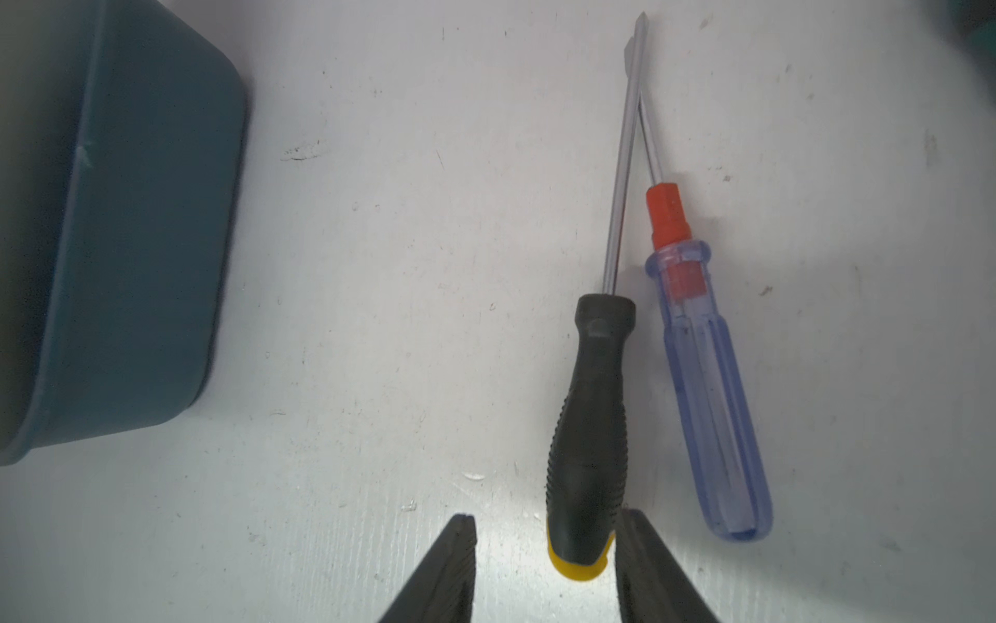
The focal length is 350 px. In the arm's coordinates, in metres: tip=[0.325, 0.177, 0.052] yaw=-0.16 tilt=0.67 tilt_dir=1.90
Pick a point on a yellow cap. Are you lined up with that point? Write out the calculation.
Yellow cap: at (577, 570)
Spot straight below the gripper: (556, 501)
Error right in the image ~ 0.005 m
Error up in the image ~ -0.019 m
Image right, in the arm's axes = (cos(yaw), sin(yaw)) = (cos(-0.16), sin(-0.16)) = (0.987, -0.159)
Image up, in the arm's axes = (-sin(yaw), cos(yaw)) = (0.159, 0.987)
Move = error right * image right + error up * image up = 0.005 * (0.987, -0.159) + (-0.019) * (0.159, 0.987) = (0.002, -0.020) m
Target = tip + move = (0.325, 0.177) + (0.002, -0.020) = (0.327, 0.157) m
Length of the move = sqrt(0.002**2 + (-0.020)**2) = 0.02010 m
Lined up (within 0.02 m)? 0.02010 >= 0.02, so no
